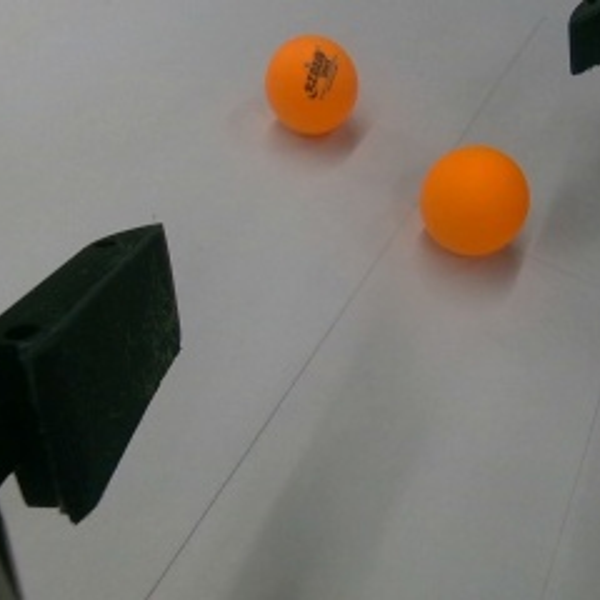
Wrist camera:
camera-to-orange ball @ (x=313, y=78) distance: 0.217 m
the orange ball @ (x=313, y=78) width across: 0.037 m
